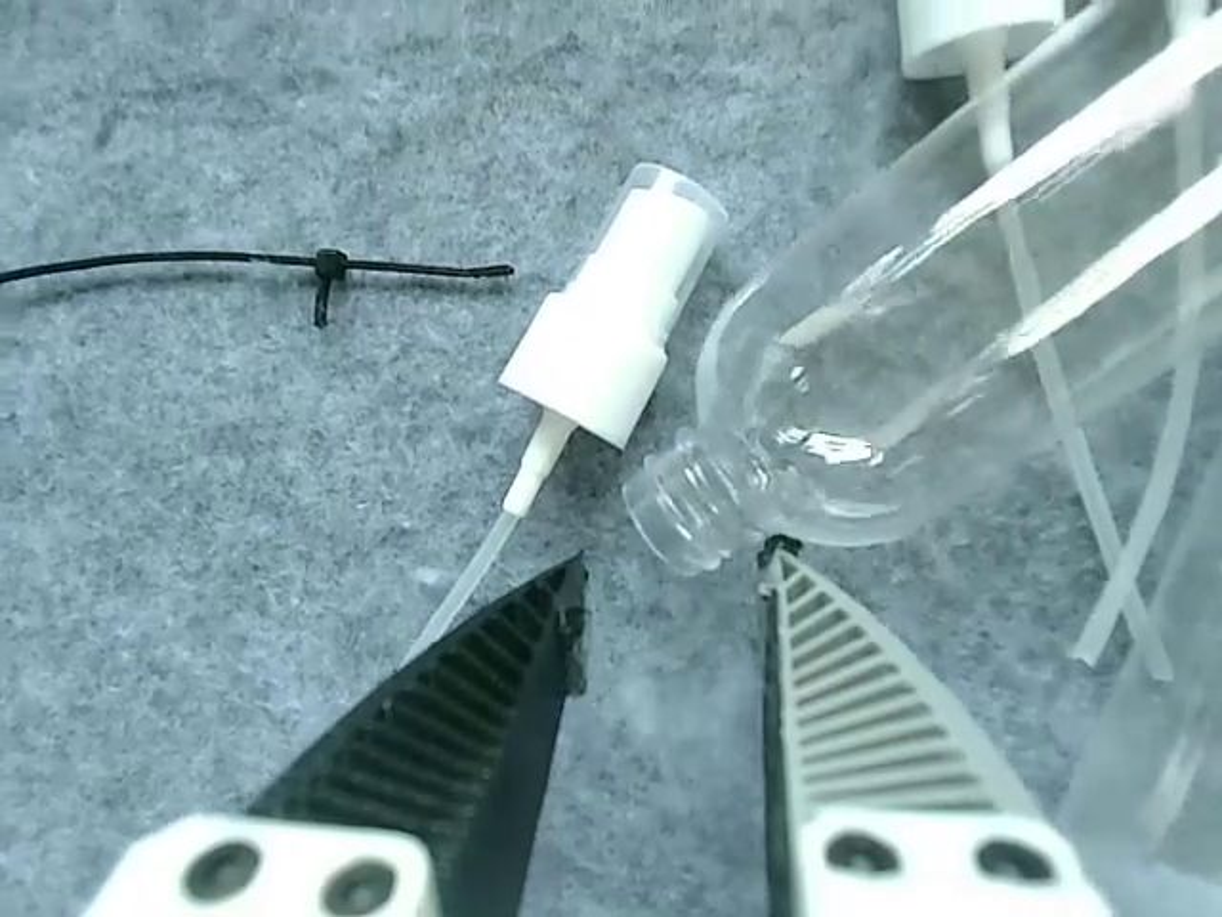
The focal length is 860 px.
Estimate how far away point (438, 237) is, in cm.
15.9
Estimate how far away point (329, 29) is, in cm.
16.6
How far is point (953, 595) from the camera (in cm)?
13.8
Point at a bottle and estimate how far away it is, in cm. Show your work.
Position in the image: (821, 402)
Endpoints: (863, 190), (1051, 425)
Size in the image = sqrt((1051 - 863)^2 + (425 - 190)^2) = 301 px
Actual size ≈ 4.8 cm
Distance = focal length * actual size / size in the image = 860 * 4.8 / 301 = 13.7 cm
